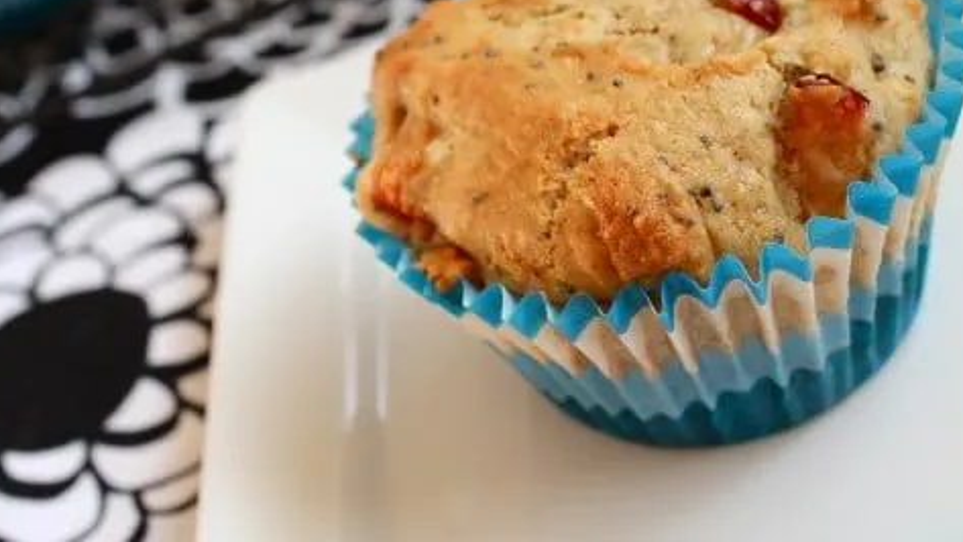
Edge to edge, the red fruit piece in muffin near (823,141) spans 0.4 in.
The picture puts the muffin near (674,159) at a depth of 9.4 in.
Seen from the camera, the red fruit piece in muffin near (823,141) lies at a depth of 9.4 in.
